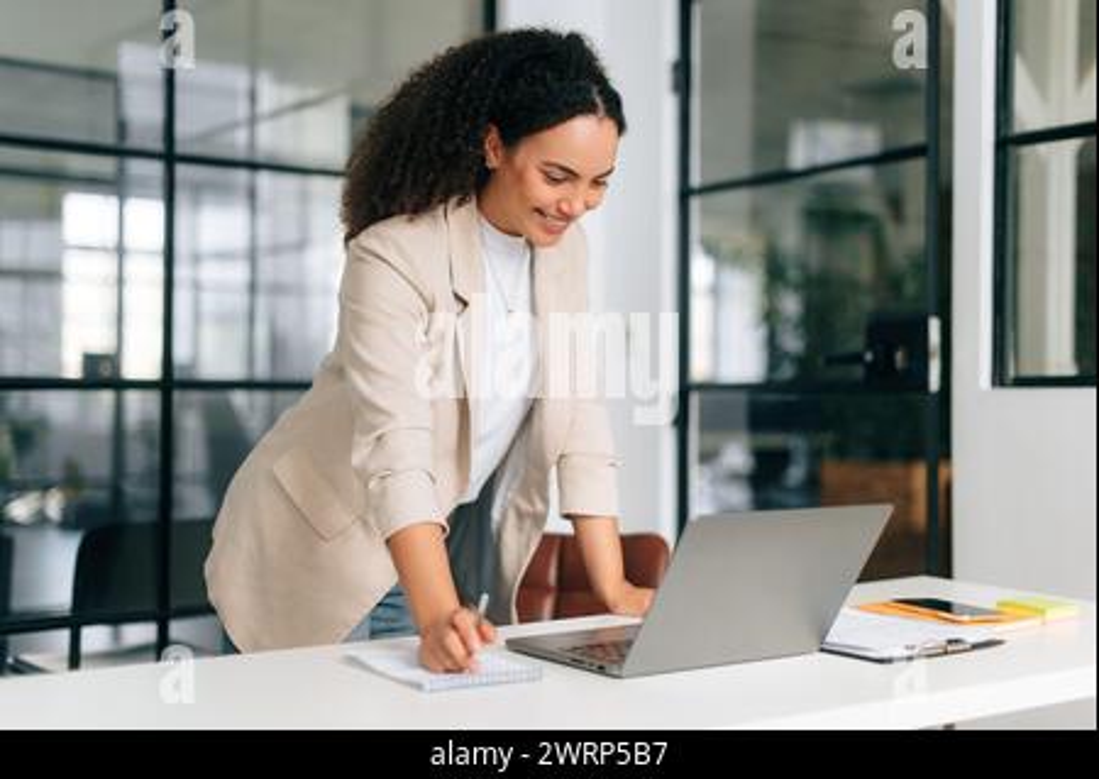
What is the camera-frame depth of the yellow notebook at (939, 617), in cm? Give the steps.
Edge pixels: (856, 606), (1046, 620)
Physical size across the view: about 24.0 cm
Apparent size = sqrt((1046 - 856)^2 + (620 - 606)^2) = 191 px
Focal length: about 1430 px
Depth = focal length * physical size / apparent size = 1430 * 24.0 / 191 = 179.7 cm
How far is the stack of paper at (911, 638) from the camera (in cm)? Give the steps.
Edge pixels: (837, 615), (1001, 644)
Physical size across the view: about 19.3 cm
Apparent size = sqrt((1001 - 837)^2 + (644 - 615)^2) = 167 px
Depth = focal length * physical size / apparent size = 1430 * 19.3 / 167 = 165.3 cm
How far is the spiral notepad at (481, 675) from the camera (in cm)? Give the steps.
Edge pixels: (348, 662), (540, 667)
Physical size across the view: about 19.3 cm
Apparent size = sqrt((540 - 348)^2 + (667 - 662)^2) = 192 px
Depth = focal length * physical size / apparent size = 1430 * 19.3 / 192 = 143.7 cm
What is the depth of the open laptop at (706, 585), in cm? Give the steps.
Edge pixels: (507, 641), (849, 595)
Physical size across the view: about 35.8 cm
Apparent size = sqrt((849 - 507)^2 + (641 - 595)^2) = 345 px
Depth = focal length * physical size / apparent size = 1430 * 35.8 / 345 = 148.4 cm
